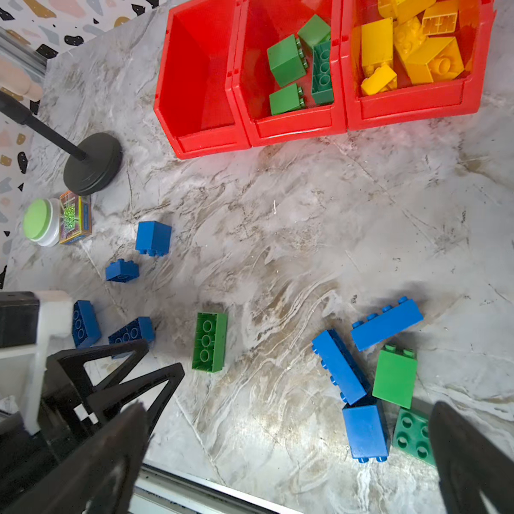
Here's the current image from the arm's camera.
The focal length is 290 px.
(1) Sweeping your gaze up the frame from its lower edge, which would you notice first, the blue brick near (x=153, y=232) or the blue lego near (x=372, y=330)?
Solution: the blue lego
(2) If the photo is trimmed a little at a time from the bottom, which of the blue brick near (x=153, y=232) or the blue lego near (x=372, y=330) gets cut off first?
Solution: the blue lego
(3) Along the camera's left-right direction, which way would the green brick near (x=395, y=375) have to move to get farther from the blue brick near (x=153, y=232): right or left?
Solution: right
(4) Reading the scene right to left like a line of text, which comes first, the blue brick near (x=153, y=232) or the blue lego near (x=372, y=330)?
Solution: the blue lego
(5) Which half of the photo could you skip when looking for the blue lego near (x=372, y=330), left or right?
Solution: left
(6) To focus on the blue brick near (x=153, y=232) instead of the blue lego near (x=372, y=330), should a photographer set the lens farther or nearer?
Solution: farther
